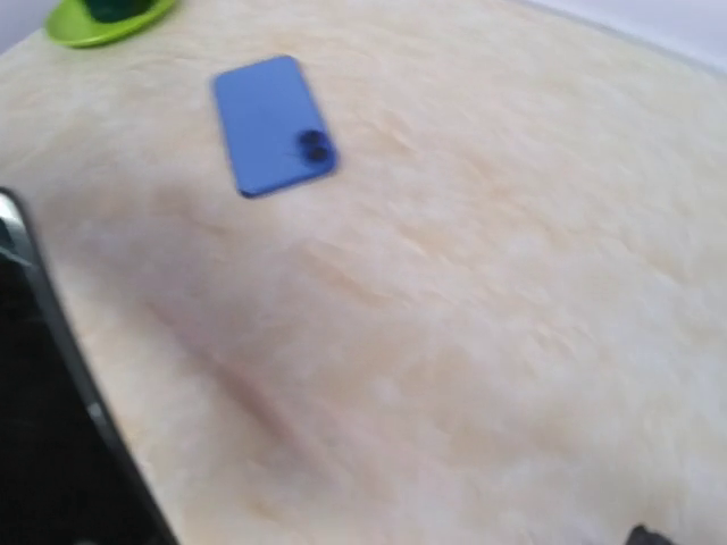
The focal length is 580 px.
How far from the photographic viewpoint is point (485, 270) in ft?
1.071

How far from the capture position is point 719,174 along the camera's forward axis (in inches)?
13.80

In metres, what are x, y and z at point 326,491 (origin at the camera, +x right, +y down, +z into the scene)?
(-0.015, 0.103, 0.265)

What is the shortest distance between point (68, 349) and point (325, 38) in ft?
1.279

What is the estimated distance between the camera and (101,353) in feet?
1.055

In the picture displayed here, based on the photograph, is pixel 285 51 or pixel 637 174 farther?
pixel 285 51

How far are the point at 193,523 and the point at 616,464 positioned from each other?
0.671 ft

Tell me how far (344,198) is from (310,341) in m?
0.104

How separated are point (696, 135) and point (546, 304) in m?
0.191

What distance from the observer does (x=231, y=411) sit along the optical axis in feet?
0.962

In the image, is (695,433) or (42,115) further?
(42,115)

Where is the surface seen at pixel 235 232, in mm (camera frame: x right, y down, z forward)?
(-78, -26, 364)

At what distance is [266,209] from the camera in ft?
1.219

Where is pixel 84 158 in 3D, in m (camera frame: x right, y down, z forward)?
(-0.215, -0.090, 0.426)

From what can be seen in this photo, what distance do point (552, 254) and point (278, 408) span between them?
17.7 centimetres

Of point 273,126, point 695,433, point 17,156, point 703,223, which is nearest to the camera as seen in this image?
point 695,433

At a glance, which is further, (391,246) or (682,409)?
(391,246)

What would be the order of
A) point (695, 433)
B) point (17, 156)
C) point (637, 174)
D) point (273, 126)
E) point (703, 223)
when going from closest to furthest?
point (695, 433) → point (703, 223) → point (637, 174) → point (273, 126) → point (17, 156)

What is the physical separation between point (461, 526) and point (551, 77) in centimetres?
33.3

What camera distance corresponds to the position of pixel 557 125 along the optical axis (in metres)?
0.390

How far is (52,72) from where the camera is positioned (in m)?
0.511

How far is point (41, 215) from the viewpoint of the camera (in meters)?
0.395

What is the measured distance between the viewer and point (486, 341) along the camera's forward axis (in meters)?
0.301
